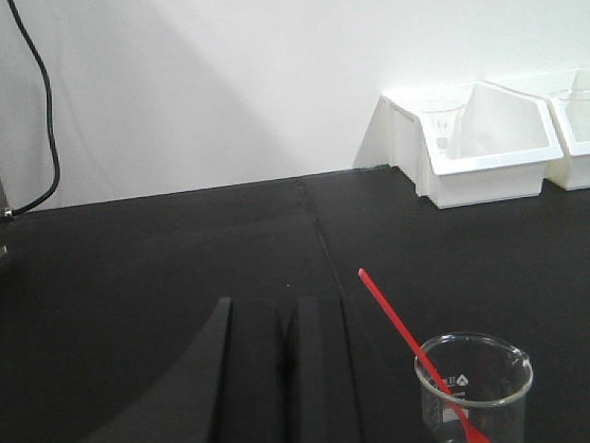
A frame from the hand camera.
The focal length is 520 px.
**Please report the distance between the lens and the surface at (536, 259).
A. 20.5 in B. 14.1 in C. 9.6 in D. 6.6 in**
A.

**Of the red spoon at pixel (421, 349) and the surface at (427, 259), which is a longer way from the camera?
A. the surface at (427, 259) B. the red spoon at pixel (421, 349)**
A.

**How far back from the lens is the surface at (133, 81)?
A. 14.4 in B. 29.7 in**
B.

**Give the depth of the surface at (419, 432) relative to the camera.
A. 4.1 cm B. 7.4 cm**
B.

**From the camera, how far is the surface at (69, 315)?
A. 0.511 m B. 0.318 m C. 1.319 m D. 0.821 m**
A.

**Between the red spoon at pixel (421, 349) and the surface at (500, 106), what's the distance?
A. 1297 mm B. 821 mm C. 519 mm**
C.

